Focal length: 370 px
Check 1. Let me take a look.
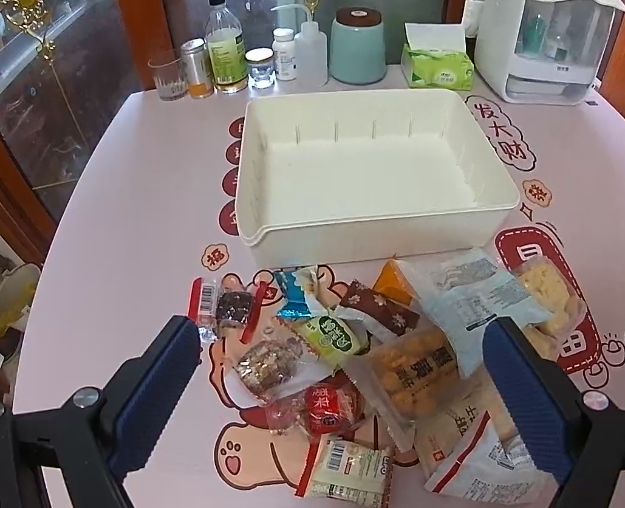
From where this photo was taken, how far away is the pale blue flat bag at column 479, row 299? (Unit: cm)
Estimated at 32.4 centimetres.
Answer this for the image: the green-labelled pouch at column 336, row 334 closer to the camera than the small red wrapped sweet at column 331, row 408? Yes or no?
No.
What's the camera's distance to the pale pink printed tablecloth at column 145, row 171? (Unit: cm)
I'd say 55.2 centimetres.
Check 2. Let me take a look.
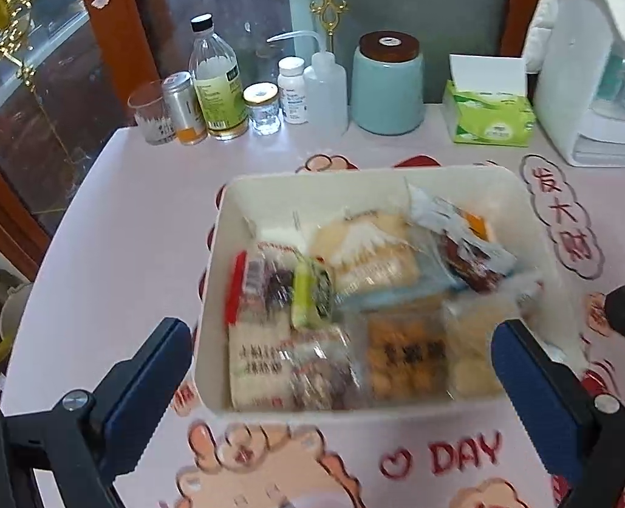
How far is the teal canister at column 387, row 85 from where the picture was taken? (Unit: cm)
The camera is 46.1 centimetres from the teal canister at column 387, row 85.
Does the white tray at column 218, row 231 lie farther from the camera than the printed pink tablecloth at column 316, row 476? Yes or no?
Yes.
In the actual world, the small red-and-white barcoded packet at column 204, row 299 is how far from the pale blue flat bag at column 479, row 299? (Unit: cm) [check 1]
About 29.0 centimetres.
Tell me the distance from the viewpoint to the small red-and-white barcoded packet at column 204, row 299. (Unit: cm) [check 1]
I'd estimate 41.1 centimetres.
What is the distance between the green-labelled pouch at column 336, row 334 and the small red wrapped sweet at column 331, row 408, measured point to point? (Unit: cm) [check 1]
My estimate is 7.9 centimetres.
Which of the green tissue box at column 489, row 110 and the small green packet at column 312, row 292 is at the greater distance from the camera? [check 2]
The green tissue box lies farther out.
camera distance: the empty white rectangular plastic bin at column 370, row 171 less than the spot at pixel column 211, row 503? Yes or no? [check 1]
No.
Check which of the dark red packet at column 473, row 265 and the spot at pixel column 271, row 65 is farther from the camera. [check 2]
The spot at pixel column 271, row 65.
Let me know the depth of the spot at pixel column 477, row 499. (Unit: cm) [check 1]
It's 25.0 centimetres away.
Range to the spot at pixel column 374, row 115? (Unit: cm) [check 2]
Its depth is about 50.6 centimetres.
